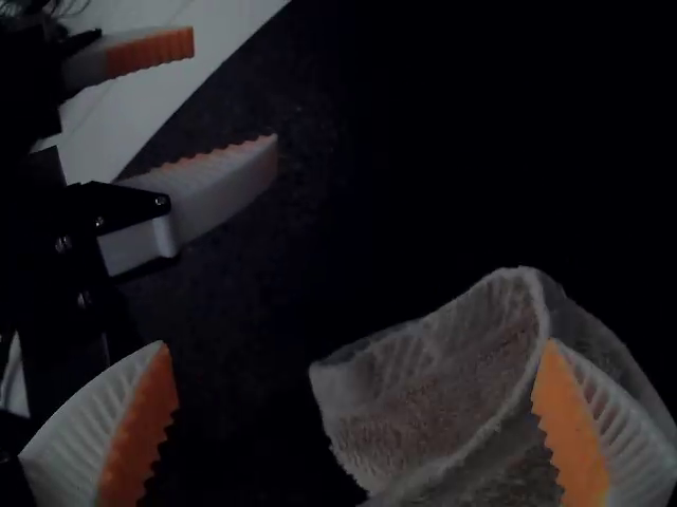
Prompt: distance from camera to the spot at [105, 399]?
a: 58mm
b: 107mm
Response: b: 107mm

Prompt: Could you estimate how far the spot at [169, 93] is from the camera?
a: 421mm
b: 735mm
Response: a: 421mm

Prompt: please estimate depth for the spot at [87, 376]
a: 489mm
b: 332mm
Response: b: 332mm

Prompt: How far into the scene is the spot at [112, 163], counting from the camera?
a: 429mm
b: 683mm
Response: a: 429mm

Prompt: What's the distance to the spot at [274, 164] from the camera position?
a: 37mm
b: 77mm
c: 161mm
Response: c: 161mm

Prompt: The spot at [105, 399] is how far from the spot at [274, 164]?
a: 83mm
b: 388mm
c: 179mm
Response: a: 83mm

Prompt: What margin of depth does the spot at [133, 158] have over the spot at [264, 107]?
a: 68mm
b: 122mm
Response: a: 68mm

